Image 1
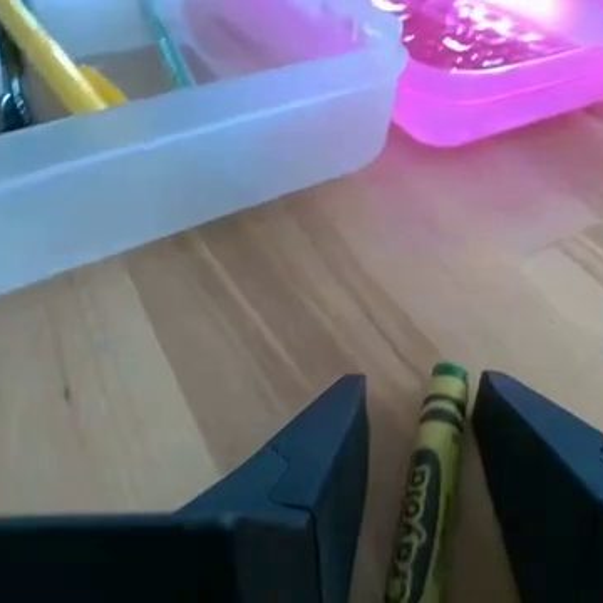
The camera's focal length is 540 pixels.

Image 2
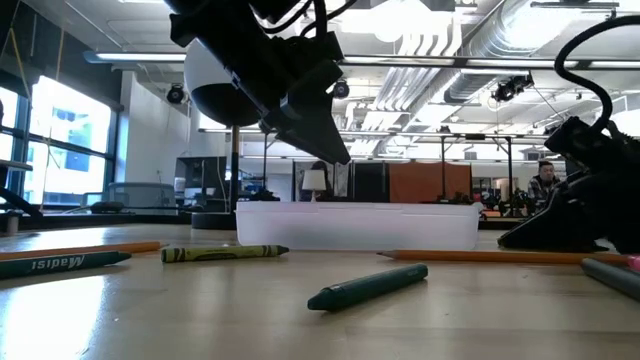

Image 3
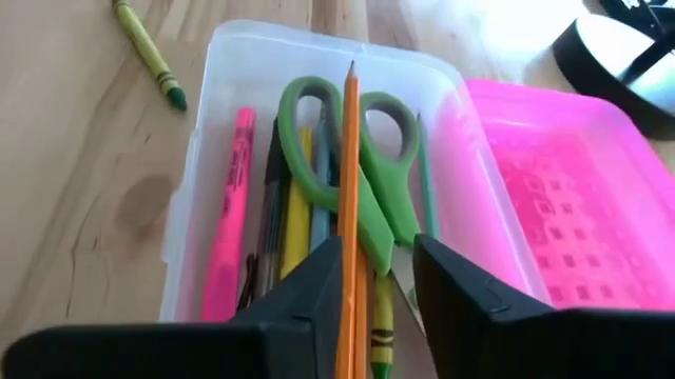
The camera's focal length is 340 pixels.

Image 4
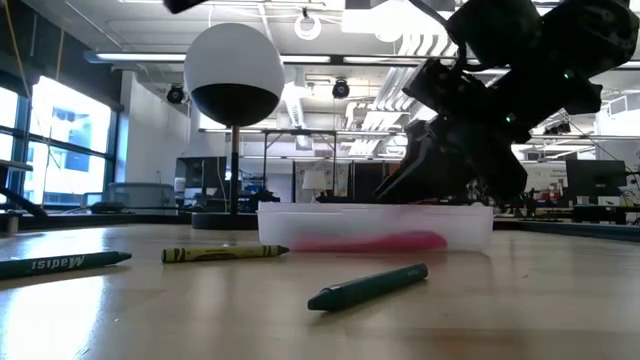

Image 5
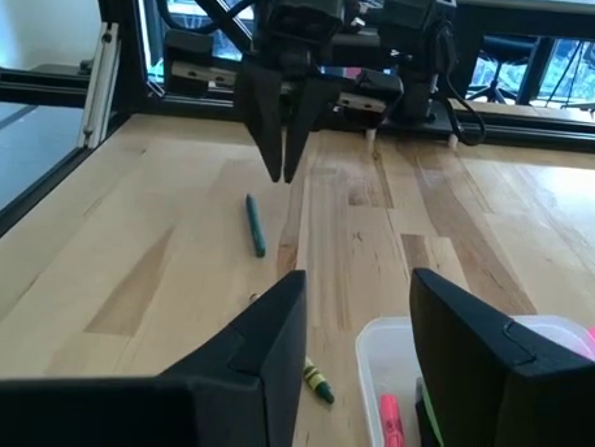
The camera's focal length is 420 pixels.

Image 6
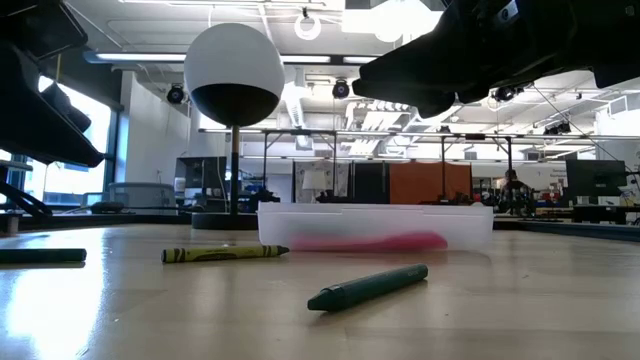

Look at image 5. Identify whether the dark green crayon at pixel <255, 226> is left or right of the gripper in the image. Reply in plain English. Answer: My answer: left.
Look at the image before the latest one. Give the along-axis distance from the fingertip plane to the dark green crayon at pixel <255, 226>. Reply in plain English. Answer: Roughly 0.227 m ahead of the tips.
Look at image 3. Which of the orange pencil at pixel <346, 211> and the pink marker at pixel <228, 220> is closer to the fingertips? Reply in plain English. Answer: The orange pencil is nearer.
